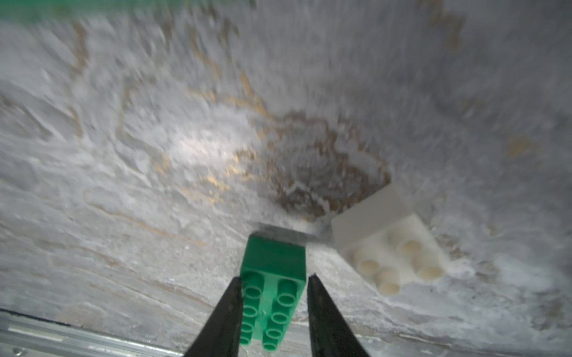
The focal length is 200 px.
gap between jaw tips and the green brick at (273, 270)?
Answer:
8 mm.
